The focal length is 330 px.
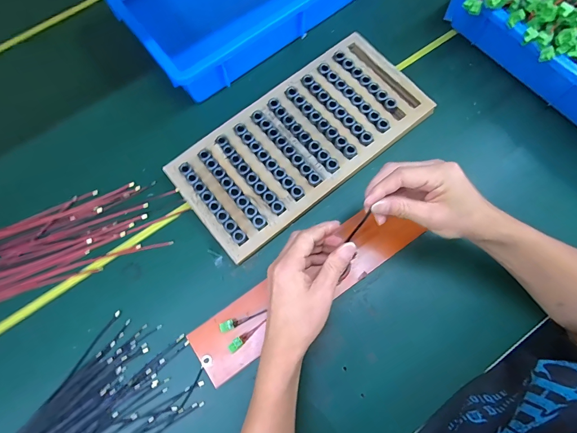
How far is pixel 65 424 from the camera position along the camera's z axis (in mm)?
383

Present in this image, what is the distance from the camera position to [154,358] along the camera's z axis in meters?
0.405

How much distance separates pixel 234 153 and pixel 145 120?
17.9cm

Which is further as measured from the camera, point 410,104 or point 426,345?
point 410,104

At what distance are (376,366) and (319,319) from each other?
12.5cm

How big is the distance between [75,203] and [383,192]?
0.422 meters

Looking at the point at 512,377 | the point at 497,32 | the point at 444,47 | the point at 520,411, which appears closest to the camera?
the point at 520,411

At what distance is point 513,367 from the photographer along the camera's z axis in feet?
1.196

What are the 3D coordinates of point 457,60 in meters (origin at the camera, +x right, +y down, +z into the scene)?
(0.265, -0.245, 0.504)

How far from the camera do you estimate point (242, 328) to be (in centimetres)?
39.8

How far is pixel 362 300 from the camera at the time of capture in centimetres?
41.5

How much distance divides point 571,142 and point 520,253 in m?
0.243

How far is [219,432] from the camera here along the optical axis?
37.9 centimetres

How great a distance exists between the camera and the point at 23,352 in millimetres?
418

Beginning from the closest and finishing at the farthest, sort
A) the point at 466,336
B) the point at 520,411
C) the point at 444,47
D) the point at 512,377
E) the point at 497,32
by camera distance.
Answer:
the point at 520,411 → the point at 512,377 → the point at 466,336 → the point at 497,32 → the point at 444,47

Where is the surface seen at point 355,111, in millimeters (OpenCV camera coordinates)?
(94, -147, 455)

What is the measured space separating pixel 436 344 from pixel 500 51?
0.420 meters

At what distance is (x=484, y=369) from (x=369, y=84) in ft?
1.304

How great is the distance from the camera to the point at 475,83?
0.487 metres

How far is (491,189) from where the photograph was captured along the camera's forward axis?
0.543 metres

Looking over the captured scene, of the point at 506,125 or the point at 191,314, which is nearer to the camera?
the point at 191,314

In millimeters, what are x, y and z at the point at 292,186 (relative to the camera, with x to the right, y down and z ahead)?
(5, -39, 431)
